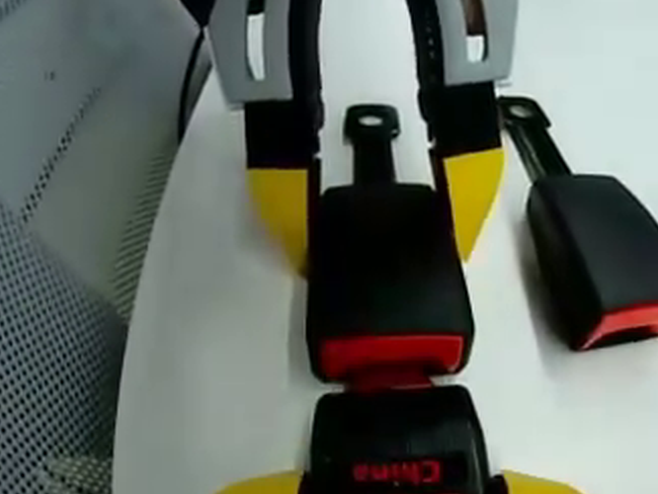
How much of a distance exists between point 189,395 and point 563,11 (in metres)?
0.464

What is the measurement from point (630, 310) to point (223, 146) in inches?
8.48

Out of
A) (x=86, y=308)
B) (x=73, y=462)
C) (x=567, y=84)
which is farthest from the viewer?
(x=567, y=84)

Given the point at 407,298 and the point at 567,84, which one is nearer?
the point at 407,298

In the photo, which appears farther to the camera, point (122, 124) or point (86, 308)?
point (122, 124)

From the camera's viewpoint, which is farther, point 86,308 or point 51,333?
point 86,308

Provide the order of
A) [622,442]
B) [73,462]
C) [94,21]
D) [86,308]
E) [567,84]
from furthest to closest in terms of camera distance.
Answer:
1. [567,84]
2. [94,21]
3. [86,308]
4. [73,462]
5. [622,442]

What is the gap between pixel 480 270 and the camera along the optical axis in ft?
0.561

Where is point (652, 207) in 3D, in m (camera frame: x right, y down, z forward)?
(0.172, -0.024, 0.183)

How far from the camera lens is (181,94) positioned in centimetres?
27.9

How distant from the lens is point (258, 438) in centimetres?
13.9

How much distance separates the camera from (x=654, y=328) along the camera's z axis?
0.128 m

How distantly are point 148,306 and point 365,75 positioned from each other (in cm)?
19.6

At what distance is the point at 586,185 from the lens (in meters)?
0.158

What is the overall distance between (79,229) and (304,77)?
134mm

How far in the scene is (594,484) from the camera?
0.112m

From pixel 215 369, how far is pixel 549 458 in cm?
12.7

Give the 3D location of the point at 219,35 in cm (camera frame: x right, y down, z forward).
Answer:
(-3.7, -6.9, 12.6)

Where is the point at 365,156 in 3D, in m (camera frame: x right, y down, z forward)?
(0.017, -0.044, 0.207)

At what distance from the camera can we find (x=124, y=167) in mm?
224

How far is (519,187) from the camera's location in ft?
0.646

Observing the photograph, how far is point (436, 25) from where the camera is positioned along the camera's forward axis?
124 millimetres

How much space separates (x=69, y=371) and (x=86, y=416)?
2.1 cm
